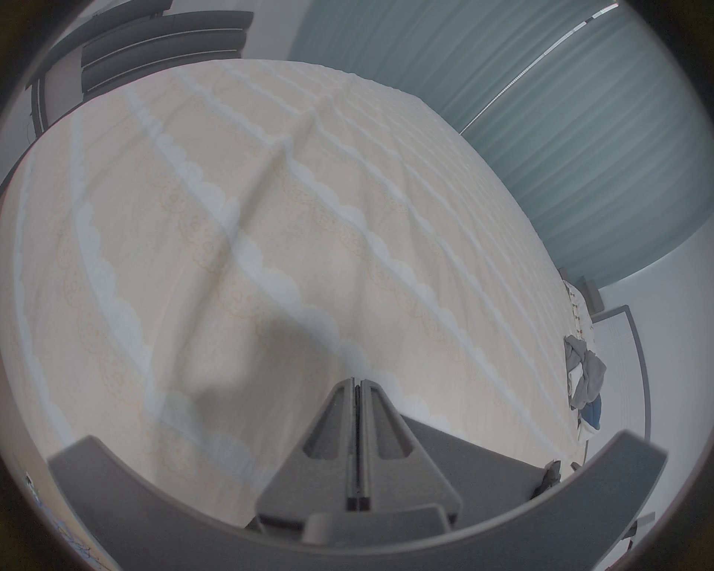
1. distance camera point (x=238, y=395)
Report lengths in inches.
Estimated at 2.8 inches.
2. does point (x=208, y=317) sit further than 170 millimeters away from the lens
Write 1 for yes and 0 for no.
0
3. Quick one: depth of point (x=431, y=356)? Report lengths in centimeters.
Maybe 13.1 centimeters.
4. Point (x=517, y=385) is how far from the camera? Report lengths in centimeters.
It's about 17.9 centimeters away.
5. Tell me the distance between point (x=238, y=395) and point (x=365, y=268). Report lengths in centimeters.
Roughly 10.4 centimeters.
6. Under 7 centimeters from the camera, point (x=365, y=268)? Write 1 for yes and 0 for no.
0
